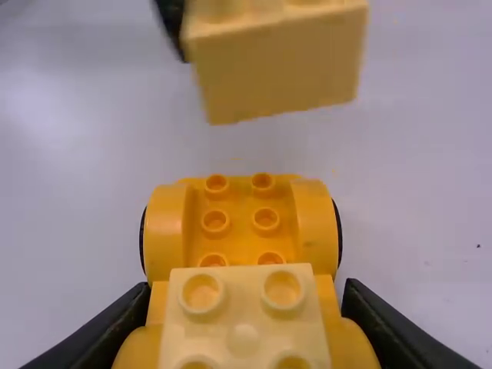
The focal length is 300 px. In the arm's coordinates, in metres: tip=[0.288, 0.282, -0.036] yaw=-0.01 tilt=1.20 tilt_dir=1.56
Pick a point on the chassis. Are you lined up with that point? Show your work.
Chassis: at (166, 231)
Where the gripper would land, going straight down: (249, 298)
Gap right in the image ~ -0.022 m
Gap up in the image ~ 0.008 m
Image right, in the arm's axes = (cos(yaw), sin(yaw)) = (cos(-0.01), sin(-0.01)) = (1.000, -0.010)
Image up, in the arm's axes = (-sin(yaw), cos(yaw)) = (0.010, 1.000)
Move = gap right * image right + gap up * image up = -0.022 * (1.000, -0.010) + 0.008 * (0.010, 1.000) = (-0.022, 0.008) m
Target = tip + move = (0.288, 0.282) + (-0.022, 0.008) = (0.266, 0.290) m
Length of the move = sqrt((-0.022)**2 + 0.008**2) = 0.023 m
Lined up (within 0.02 m)? 0.023 >= 0.02, so no
